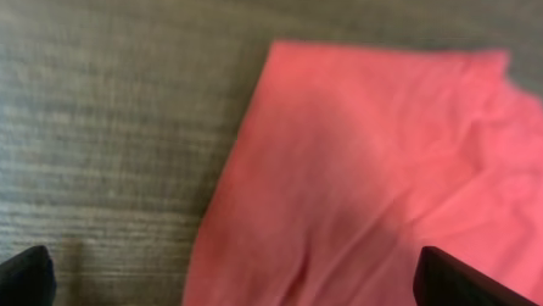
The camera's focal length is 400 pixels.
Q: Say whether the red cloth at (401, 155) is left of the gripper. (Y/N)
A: N
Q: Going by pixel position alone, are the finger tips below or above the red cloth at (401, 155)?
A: below
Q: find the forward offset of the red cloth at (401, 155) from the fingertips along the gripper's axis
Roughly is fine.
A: about 0.06 m
